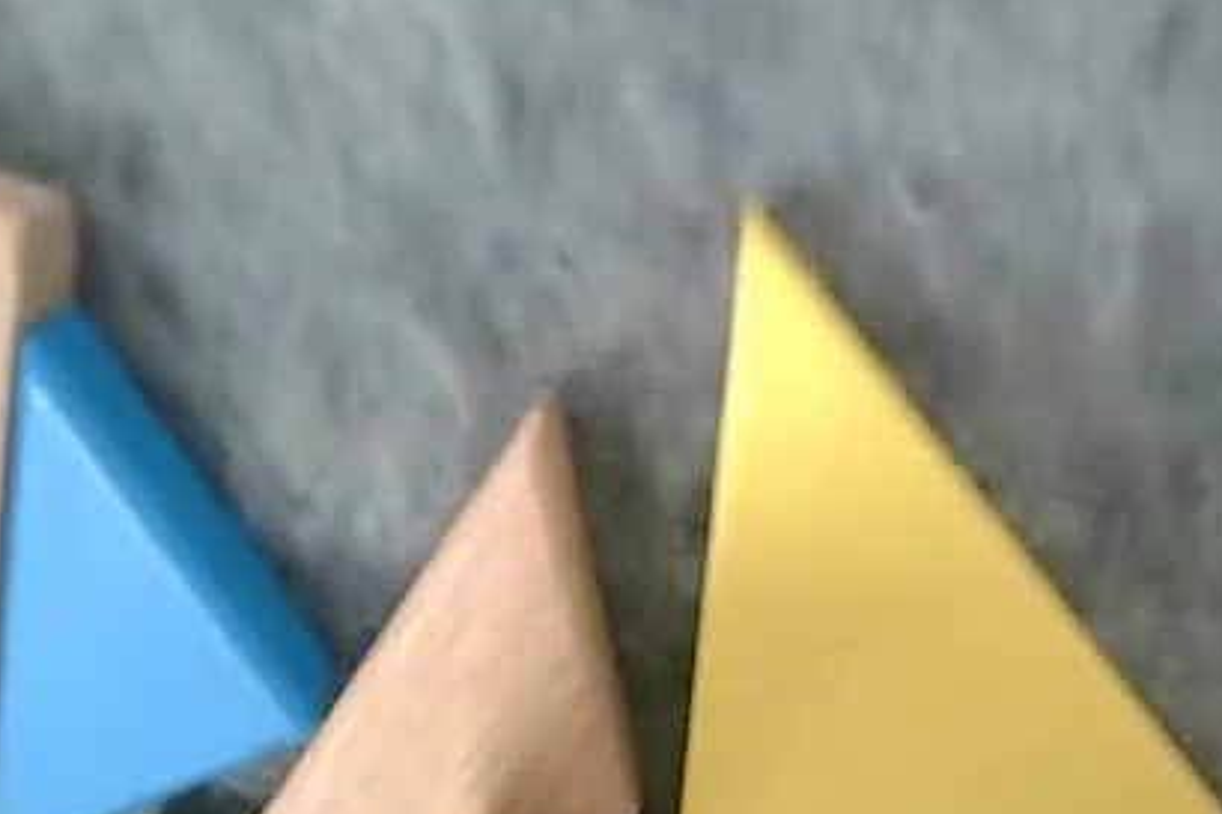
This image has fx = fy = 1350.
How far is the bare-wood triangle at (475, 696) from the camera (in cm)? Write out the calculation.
Real span ≈ 2.4 cm
Edge pixels: (379, 633), (638, 803)
Span in the image = √((638 - 379)² + (803 - 633)²) = 310 px
Depth = focal length × real span / span in the image = 1350 × 2.4 / 310 = 10.5 cm
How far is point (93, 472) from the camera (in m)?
0.095
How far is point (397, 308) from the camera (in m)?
0.097
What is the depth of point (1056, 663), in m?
0.101
